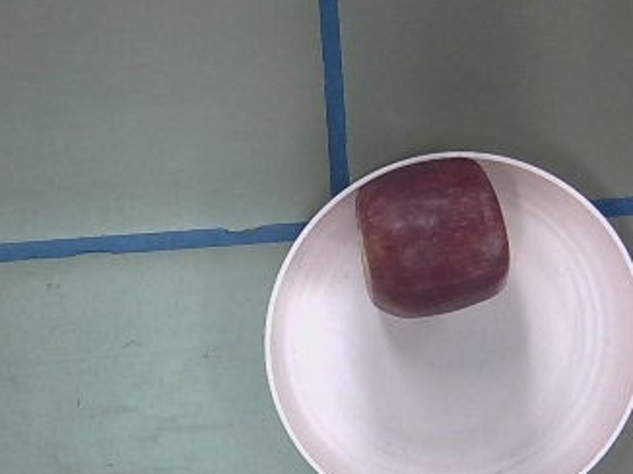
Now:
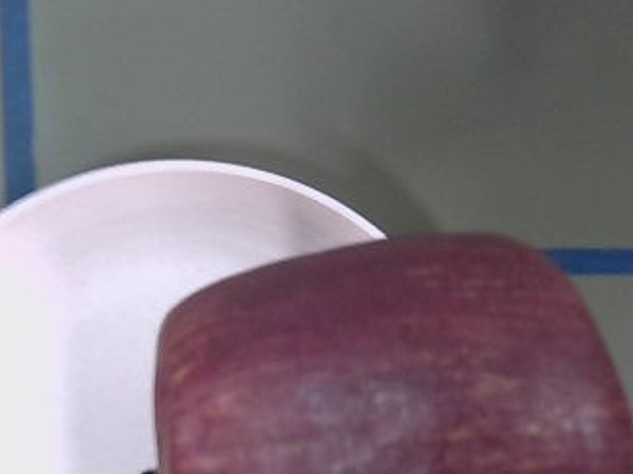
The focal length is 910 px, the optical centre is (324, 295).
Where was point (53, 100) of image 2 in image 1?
[359, 119]
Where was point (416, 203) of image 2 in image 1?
[592, 168]
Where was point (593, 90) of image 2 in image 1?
out of view
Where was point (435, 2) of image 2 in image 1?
[599, 37]
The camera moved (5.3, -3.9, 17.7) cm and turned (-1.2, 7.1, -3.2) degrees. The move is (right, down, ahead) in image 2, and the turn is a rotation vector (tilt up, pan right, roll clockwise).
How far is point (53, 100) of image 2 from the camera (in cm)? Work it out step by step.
Match in image 1: (359, 119)
Lens distortion: small
Without the rotation = (359, 119) rotated by (1.2, -7.1, 3.2) degrees = (256, 98)
Parallax in x = 256 - 53 = 203 px
Pixels from centre = 256 - 324 = -68 px
Depth = (focal length * move right - pixels from centre * move ahead) / parallax = (910 * 5.3 - (-68) * 17.7) / 203 = (4823 - (-1203.6)) / 203 = 6026.6 / 203 = 29.7 cm
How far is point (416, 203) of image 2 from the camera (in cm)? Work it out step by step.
Match in image 1: (592, 168)
Lens distortion: small
Without the rotation = (592, 168) rotated by (1.2, -7.1, 3.2) degrees = (481, 164)
Parallax in x = 481 - 416 = 65 px
Pixels from centre = 481 - 324 = 157 px
Depth = (focal length * move right - pixels from centre * move ahead) / parallax = (910 * 5.3 - 157 * 17.7) / 65 = (4823 - 2778.9) / 65 = 2044.1 / 65 = 31.4 cm
